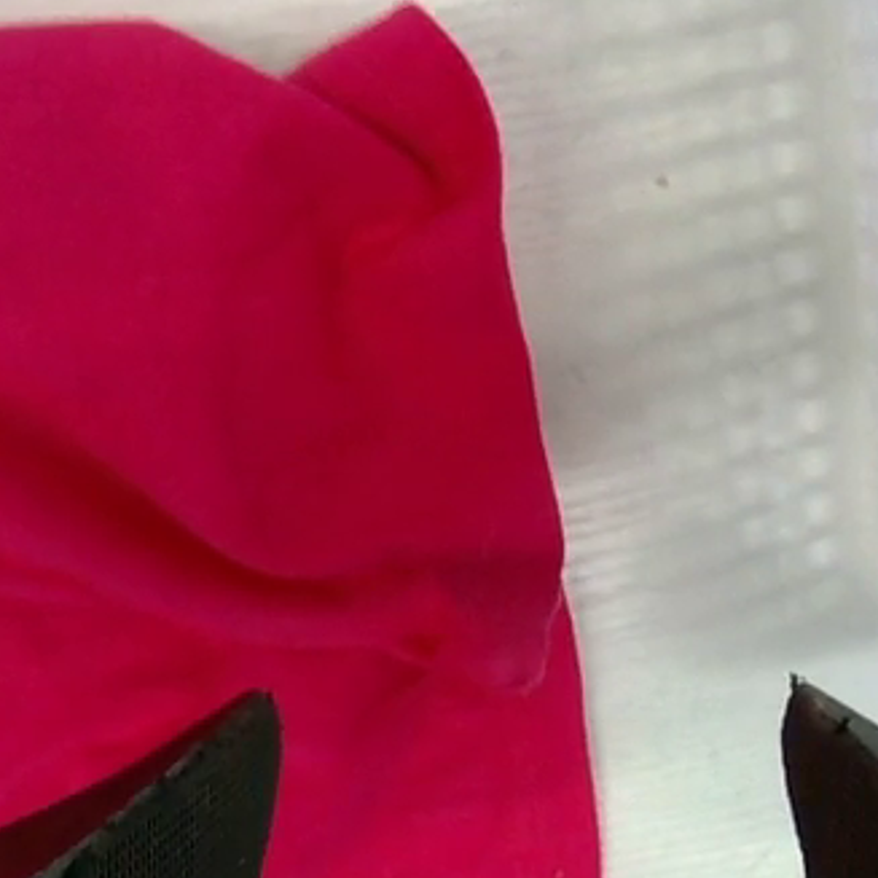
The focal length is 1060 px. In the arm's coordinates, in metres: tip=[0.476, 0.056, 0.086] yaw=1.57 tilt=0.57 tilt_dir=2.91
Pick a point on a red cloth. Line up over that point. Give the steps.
Red cloth: at (100, 385)
Going straight down, the gripper lands at: (500, 589)
Offset right in the image ≈ -0.064 m
Offset up in the image ≈ 0.038 m
Image right, in the arm's axes = (cos(yaw), sin(yaw)) = (cos(1.57), sin(1.57)) = (0.001, 1.000)
Image up, in the arm's axes = (-sin(yaw), cos(yaw)) = (-1.000, 0.001)
Move = offset right · image right + offset up · image up = -0.064 · (0.001, 1.000) + 0.038 · (-1.000, 0.001) = (-0.038, -0.064) m
New position = tip + move = (0.476, 0.056) + (-0.038, -0.064) = (0.438, -0.008) m
Distance to move = √((-0.038)² + (-0.064)²) = 0.074 m
Lined up to begin with (within 0.02 m)? 0.074 ≥ 0.02, so no
